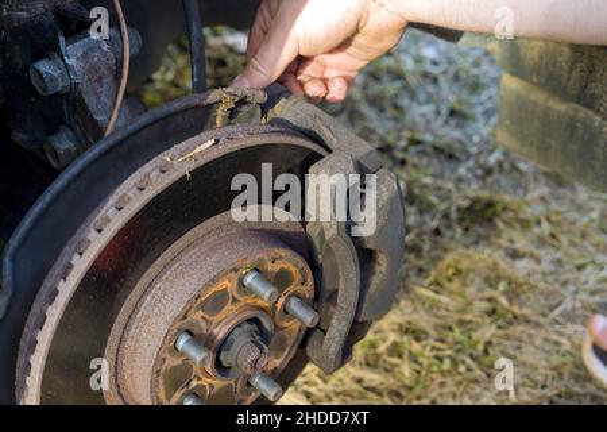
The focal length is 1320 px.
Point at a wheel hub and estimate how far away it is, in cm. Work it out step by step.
Location: (211, 323)
Endpoints: (105, 396), (302, 258)
Span in pixels = √((302 - 105)² + (396 - 258)²) = 241 px
Actual span ≈ 17.0 cm
Distance from the camera = focal length · actual span / span in pixels = 1320 · 17.0 / 241 = 93.1 cm
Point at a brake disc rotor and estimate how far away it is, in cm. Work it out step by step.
Location: (173, 282)
Endpoints: (22, 401), (319, 147)
Span in pixels = √((319 - 22)² + (401 - 147)²) = 391 px
Actual span ≈ 27.2 cm
Distance from the camera = focal length · actual span / span in pixels = 1320 · 27.2 / 391 = 91.8 cm
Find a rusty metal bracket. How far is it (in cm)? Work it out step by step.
Location: (333, 242)
Endpoints: (328, 115), (347, 358)
Span in pixels = √((347 - 328)² + (358 - 115)²) = 244 px
Actual span ≈ 18.3 cm
Distance from the camera = focal length · actual span / span in pixels = 1320 · 18.3 / 244 = 99.0 cm
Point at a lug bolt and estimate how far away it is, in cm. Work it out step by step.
Location: (261, 286)
Endpoints: (246, 274), (277, 299)
Span in pixels = √((277 - 246)² + (299 - 274)²) = 40 px
Actual span ≈ 2.8 cm
Distance from the camera = focal length · actual span / span in pixels = 1320 · 2.8 / 40 = 92.4 cm
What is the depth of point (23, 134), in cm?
102.1
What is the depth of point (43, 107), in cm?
101.2
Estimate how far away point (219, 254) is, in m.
0.926
